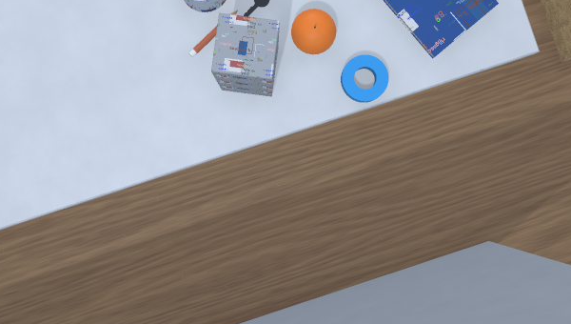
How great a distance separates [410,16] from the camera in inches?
41.37

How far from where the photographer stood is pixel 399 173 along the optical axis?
5.671ft

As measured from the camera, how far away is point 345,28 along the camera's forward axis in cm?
106.2

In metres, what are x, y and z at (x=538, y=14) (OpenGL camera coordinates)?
(0.598, 0.348, -1.743)

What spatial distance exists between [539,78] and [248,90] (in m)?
0.98

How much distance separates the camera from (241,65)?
867 millimetres

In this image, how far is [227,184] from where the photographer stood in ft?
5.64

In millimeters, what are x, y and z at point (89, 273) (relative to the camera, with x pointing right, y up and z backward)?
(-457, -259, -1710)

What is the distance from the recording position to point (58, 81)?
1052 mm

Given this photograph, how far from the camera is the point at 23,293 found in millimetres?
1706

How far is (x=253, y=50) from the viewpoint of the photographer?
2.848ft

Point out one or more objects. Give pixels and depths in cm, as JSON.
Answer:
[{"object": "box", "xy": [246, 53], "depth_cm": 86.8}]
